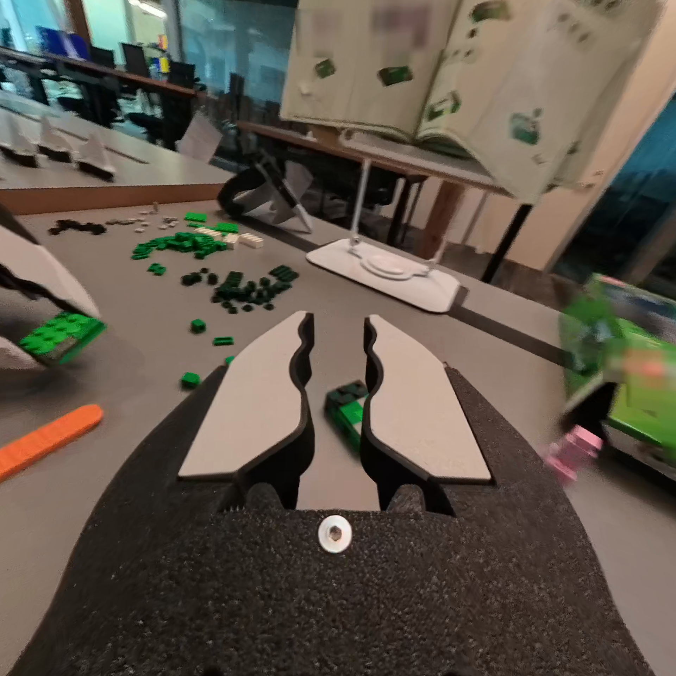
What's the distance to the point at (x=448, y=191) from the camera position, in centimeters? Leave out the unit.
217.4
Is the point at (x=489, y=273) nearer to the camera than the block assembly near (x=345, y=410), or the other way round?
block assembly near (x=345, y=410)
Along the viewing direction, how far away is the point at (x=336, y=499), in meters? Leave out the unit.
0.167
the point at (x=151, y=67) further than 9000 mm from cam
no
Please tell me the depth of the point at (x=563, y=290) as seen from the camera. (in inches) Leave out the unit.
112.9
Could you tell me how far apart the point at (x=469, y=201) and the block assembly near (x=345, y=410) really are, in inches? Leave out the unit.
148.0
